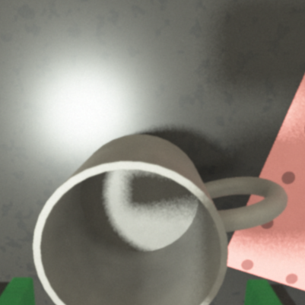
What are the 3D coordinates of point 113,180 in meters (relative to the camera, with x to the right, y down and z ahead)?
(-0.025, 0.018, 0.198)

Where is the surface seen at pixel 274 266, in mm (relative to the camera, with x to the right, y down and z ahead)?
(85, 80, 213)

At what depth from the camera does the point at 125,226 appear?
20.4 cm

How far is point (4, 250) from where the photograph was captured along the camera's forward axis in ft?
0.699

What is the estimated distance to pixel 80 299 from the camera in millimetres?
144

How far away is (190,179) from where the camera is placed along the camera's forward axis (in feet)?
0.416

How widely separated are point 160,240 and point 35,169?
96 mm

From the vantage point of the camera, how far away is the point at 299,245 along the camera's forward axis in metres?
0.209

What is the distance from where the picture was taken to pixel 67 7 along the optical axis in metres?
0.182

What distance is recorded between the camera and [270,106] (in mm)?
192

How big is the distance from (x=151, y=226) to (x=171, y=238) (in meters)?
0.016

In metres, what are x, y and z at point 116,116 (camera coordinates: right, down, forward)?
(-0.023, -0.022, 0.194)

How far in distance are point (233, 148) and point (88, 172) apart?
0.108 metres

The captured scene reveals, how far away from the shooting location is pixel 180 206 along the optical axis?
20.1 cm

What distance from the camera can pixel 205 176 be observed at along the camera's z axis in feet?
0.659
